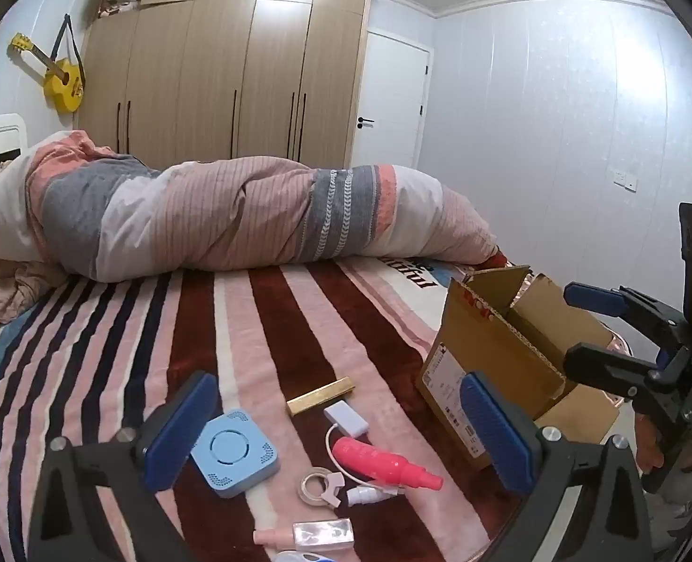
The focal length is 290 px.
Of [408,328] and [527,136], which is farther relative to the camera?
[527,136]

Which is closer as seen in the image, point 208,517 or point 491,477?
point 208,517

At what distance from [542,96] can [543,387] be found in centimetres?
227.3

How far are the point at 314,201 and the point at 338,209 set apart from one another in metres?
0.052

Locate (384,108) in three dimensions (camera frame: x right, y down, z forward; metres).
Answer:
(0.397, -1.726, 2.509)

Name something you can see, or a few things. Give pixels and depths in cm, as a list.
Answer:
- pink spray bottle (385, 464): 22.8 cm

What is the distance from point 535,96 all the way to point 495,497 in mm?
2376

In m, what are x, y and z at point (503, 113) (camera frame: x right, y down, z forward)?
(1.277, -1.353, 1.781)

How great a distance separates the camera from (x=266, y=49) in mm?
1454

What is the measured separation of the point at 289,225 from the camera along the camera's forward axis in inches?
22.60

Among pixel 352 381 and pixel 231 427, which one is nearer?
pixel 231 427

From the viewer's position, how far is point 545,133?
1486 millimetres

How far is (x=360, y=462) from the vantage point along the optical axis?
23.9cm

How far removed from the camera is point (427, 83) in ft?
8.179

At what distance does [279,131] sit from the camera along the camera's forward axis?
1824 millimetres

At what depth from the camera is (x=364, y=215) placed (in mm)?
599

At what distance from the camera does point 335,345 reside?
0.418 m

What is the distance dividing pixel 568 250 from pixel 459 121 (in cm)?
154.6
